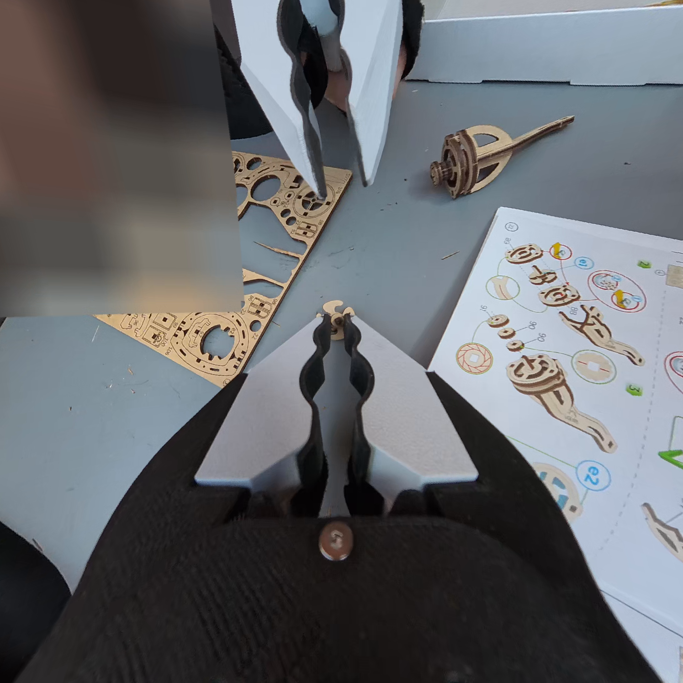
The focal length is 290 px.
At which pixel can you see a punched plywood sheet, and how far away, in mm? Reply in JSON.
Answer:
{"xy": [273, 207], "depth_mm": 204}

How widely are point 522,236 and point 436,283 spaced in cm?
5.0

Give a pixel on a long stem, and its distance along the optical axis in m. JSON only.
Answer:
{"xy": [482, 157], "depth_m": 0.156}

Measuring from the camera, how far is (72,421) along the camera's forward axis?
188 millimetres

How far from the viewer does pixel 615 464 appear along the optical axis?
0.336 ft

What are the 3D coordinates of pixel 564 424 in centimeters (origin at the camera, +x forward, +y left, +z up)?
(11.1, -8.6, -3.2)

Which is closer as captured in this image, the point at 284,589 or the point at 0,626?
the point at 284,589

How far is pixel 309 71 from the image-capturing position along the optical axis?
0.497 ft

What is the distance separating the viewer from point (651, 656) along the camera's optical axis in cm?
9.3

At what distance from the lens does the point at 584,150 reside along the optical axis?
164mm

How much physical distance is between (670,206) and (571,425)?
129 millimetres

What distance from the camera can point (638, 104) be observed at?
6.51 inches

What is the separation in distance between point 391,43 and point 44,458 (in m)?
0.291

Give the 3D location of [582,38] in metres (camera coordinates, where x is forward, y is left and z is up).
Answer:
(0.161, -0.136, 0.170)

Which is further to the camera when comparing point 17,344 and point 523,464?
point 17,344

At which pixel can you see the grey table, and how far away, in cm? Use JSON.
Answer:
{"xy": [369, 251], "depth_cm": 17.7}

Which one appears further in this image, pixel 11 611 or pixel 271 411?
pixel 11 611

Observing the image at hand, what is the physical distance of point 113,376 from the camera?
19.3 centimetres

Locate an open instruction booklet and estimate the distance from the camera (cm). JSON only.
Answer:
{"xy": [572, 351], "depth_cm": 12.1}

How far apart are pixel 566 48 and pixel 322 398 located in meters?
0.247

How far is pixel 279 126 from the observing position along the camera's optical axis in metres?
0.121
